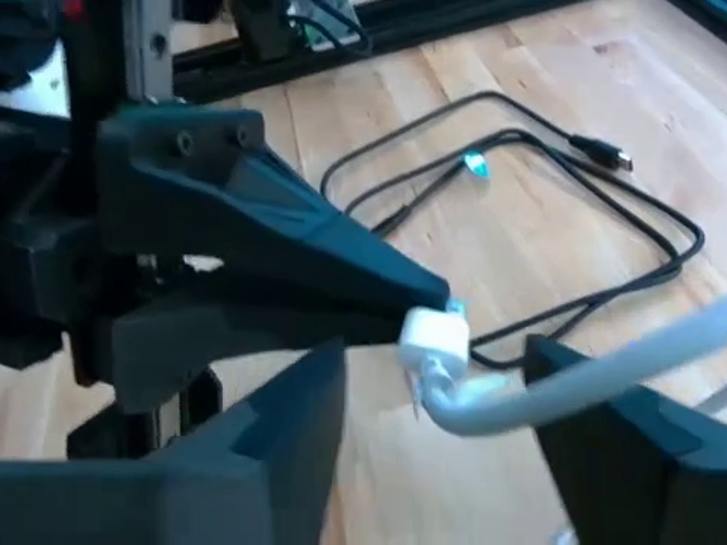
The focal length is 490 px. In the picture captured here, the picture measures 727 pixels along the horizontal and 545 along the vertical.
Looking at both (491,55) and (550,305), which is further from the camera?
(491,55)

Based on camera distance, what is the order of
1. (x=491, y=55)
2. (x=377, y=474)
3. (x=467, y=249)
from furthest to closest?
(x=491, y=55)
(x=467, y=249)
(x=377, y=474)

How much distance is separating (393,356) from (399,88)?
25.7cm

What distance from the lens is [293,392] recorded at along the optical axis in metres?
0.076

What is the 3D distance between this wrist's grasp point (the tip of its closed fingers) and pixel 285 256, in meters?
0.042

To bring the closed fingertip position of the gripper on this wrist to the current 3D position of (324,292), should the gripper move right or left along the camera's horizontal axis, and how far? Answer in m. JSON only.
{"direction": "left", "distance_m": 0.027}

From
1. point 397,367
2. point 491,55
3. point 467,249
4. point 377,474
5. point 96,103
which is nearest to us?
point 96,103

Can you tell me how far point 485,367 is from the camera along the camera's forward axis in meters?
0.257

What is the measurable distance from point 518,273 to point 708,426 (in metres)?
0.232

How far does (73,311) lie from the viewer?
12.2 centimetres

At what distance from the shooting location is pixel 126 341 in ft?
0.398

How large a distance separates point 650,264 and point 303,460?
27.0 centimetres

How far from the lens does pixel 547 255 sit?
0.960 ft

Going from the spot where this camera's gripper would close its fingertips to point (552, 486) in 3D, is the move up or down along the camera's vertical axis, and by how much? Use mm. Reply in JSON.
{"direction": "down", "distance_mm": 79}

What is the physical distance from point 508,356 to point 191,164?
195mm

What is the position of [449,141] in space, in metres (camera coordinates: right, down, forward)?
(0.066, -0.100, 0.373)

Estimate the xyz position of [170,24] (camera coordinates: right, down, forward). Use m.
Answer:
(-0.047, -0.061, 0.123)

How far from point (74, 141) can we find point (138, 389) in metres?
0.062

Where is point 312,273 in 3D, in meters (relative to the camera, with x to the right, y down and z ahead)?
(-0.012, 0.000, 0.116)

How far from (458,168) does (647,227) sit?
0.429 ft

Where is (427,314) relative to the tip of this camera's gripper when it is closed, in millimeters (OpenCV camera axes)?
(-2, -9, 6)

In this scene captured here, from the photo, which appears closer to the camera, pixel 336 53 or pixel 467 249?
pixel 467 249

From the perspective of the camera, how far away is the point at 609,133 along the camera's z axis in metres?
0.345

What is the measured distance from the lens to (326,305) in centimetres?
12.3

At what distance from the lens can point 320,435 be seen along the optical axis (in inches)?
3.18

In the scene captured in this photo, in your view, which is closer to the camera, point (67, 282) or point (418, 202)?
point (67, 282)

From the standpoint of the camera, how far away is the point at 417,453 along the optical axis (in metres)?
0.238
